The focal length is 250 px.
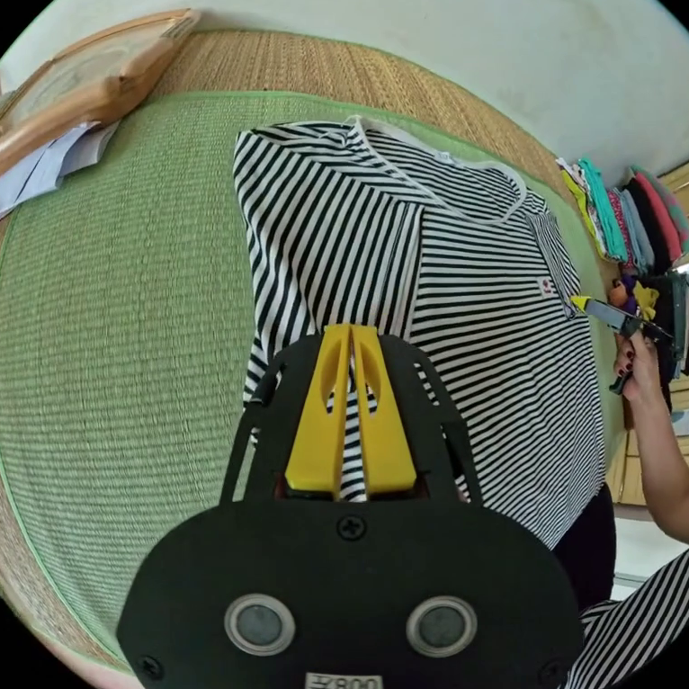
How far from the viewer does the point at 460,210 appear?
25.7 cm

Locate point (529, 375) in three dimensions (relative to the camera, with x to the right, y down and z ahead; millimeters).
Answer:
(227, 40, 260)

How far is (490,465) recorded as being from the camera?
0.724 feet

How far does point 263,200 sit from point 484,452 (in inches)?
12.15

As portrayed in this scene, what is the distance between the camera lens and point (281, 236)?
17.8 centimetres

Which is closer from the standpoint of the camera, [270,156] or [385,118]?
[270,156]

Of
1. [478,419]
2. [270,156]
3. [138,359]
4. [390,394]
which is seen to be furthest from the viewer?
[478,419]

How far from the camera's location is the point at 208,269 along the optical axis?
0.167 metres

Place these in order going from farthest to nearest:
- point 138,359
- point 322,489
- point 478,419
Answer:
point 478,419 > point 138,359 > point 322,489

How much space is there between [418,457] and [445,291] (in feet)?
0.648

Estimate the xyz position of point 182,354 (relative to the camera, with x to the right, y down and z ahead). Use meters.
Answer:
(-0.113, 0.008, 0.155)

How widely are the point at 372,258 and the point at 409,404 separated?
6.11 inches

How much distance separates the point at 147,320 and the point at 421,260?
0.767ft

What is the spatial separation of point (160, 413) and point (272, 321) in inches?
4.07

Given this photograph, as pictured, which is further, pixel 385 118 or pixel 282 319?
pixel 385 118

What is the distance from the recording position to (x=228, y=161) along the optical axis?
0.179 metres

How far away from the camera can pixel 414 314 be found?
213mm

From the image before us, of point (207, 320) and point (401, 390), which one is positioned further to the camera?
point (207, 320)

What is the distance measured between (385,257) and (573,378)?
37.1 cm

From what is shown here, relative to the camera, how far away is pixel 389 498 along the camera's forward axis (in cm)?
6.3

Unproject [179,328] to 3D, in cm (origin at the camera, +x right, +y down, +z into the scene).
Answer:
(-11.6, -1.0, 15.6)

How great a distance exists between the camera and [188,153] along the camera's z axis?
0.166m

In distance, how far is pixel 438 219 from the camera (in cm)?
23.9
